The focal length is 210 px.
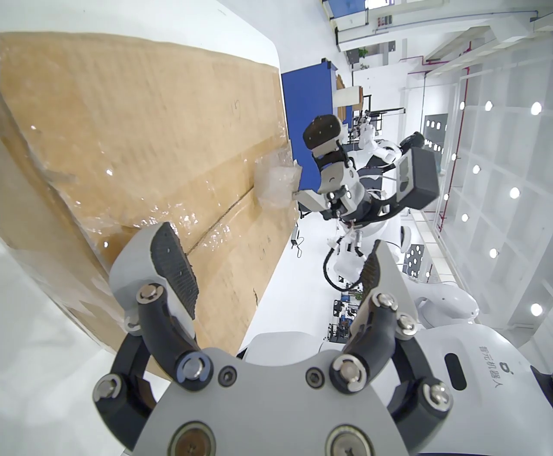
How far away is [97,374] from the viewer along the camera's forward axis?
21.6cm

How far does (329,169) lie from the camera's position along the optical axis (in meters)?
0.31

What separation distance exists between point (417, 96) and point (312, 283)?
288.60 inches

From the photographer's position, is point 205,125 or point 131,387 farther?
point 205,125

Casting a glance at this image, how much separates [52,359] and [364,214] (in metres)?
0.41

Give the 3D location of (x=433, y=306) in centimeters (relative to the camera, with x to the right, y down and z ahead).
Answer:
(42.9, 19.2, 52.1)

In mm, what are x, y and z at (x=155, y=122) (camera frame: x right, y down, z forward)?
(-62, -60, 109)

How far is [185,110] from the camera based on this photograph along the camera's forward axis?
129mm

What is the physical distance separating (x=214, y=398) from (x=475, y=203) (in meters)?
10.29

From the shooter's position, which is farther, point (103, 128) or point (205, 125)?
point (205, 125)

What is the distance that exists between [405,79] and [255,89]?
923.9cm

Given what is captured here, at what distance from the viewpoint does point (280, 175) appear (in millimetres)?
231

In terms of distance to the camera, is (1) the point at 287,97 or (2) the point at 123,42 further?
(1) the point at 287,97

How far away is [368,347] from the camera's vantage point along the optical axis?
6.5cm

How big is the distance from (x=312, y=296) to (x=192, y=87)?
188.84 inches

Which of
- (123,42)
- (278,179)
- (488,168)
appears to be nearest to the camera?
(123,42)

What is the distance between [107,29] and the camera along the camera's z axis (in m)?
0.21

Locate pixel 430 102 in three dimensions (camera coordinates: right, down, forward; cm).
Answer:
(558.6, -453.1, 672.1)

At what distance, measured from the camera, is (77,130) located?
75 mm

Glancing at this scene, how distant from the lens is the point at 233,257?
18.5 cm

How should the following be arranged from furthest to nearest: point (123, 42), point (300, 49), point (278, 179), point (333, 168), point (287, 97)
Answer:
point (300, 49)
point (287, 97)
point (333, 168)
point (278, 179)
point (123, 42)

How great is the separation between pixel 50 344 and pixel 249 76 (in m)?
0.32

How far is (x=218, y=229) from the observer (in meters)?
0.17
